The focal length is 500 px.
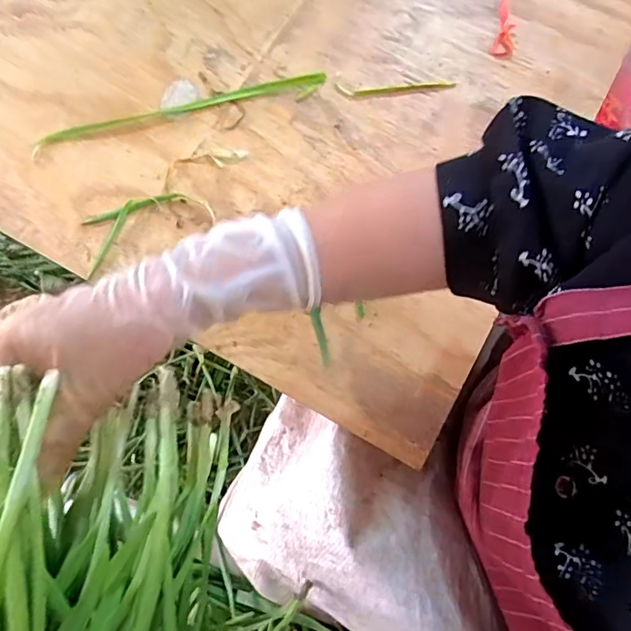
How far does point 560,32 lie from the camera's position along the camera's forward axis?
0.482 m

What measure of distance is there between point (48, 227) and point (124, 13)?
23.4 cm

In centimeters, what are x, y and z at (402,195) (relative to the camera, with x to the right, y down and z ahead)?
(4.9, -6.6, 27.0)

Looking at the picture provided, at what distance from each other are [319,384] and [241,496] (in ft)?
0.468

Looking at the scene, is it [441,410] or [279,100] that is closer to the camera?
[441,410]

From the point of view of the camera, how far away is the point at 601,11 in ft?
1.613

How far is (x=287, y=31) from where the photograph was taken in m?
0.496

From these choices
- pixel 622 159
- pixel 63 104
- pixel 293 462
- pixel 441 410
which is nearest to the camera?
pixel 622 159

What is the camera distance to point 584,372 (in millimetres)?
248

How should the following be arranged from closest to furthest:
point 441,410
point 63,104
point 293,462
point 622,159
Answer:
point 622,159 → point 441,410 → point 293,462 → point 63,104

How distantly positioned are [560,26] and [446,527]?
0.496m

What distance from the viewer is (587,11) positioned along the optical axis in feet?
1.616

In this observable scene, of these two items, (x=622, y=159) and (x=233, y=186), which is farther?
(x=233, y=186)

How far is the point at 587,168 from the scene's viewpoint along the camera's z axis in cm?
23.2

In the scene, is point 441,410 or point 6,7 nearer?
point 441,410

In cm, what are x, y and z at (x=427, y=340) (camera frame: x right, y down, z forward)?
(9.4, 2.0, 40.8)

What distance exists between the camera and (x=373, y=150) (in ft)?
1.505

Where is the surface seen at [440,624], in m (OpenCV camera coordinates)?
(0.088, 0.214, 0.344)

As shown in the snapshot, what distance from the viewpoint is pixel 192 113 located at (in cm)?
47.7

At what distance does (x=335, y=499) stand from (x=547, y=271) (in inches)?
9.42

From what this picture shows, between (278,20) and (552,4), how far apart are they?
0.932 ft

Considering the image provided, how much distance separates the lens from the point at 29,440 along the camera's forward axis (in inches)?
7.70

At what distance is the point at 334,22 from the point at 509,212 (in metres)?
0.362
